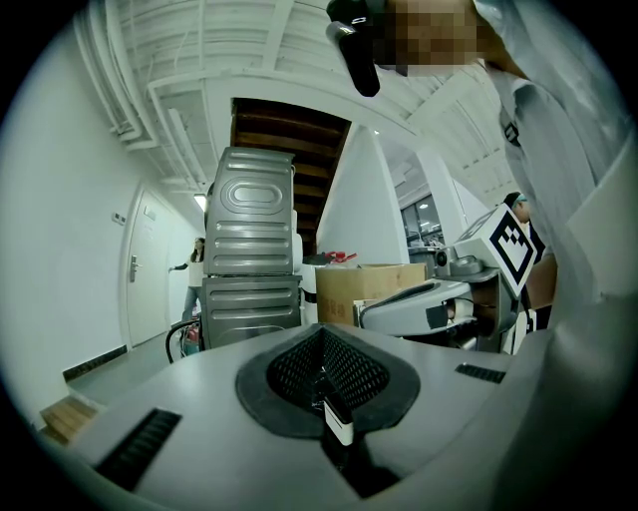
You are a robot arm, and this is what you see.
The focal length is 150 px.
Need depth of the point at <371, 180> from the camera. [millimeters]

1410 millimeters.

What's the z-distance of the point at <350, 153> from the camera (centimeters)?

173.3 centimeters.

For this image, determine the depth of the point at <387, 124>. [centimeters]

130.1 centimeters.

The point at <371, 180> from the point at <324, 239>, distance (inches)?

52.7 inches.

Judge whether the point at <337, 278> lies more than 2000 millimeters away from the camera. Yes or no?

No.

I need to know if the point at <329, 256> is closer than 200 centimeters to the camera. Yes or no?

Yes.

